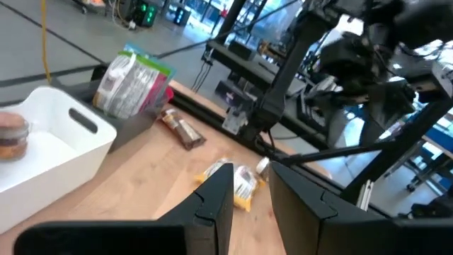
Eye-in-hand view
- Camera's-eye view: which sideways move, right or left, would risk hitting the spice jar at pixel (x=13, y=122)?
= left
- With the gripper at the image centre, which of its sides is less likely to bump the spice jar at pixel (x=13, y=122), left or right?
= right
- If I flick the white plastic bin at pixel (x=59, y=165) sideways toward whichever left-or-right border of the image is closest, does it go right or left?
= left
